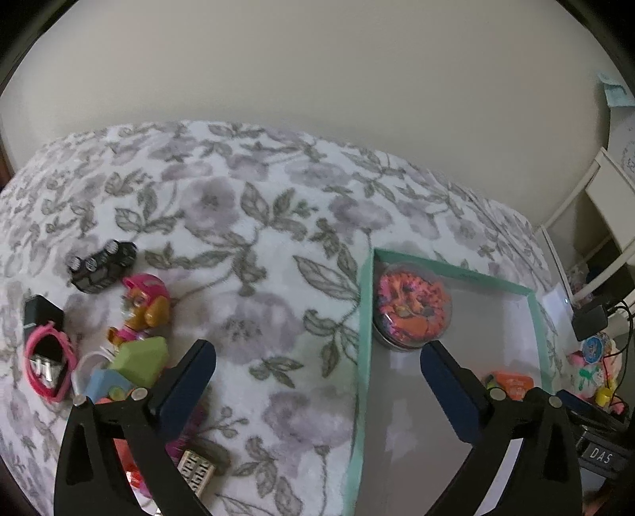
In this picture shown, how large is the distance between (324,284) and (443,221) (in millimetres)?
189

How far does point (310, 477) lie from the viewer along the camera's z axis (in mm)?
120

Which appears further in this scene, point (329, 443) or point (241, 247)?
point (241, 247)

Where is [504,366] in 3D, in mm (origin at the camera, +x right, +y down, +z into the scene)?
(195, 98, 183)

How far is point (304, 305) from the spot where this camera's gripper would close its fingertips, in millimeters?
57

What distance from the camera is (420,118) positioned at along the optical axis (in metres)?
0.292

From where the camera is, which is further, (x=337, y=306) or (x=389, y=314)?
(x=337, y=306)

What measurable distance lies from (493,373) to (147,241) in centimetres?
33.6

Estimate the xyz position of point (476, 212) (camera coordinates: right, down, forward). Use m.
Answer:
(0.250, -0.093, 0.313)

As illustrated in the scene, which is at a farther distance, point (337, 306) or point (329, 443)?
point (337, 306)

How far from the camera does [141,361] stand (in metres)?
0.108

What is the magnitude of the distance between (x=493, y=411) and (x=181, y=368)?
0.112 meters

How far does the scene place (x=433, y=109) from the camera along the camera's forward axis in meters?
0.275

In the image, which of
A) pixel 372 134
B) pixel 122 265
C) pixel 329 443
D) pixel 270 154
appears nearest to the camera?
pixel 329 443

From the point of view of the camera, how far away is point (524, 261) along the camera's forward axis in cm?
28.7

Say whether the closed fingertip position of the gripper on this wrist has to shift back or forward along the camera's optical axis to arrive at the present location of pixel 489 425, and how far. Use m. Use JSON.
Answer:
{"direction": "back", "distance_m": 0.083}

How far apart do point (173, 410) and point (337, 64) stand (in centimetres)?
39.5

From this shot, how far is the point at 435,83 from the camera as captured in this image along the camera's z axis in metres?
0.242

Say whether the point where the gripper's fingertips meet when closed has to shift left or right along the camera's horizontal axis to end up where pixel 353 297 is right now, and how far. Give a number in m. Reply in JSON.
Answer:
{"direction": "right", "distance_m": 0.030}

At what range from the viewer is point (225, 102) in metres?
0.305

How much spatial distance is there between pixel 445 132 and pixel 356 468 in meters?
0.428

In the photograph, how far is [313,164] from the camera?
28.3 centimetres

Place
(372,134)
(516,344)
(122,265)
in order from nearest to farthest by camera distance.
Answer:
(122,265) → (516,344) → (372,134)

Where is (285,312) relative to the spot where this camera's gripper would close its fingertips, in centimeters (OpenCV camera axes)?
(-2.2, -0.5, 5.0)

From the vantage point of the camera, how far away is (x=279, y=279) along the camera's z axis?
194 millimetres

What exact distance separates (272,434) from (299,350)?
0.063m

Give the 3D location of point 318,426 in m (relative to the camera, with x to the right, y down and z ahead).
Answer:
(0.001, 0.103, 0.141)
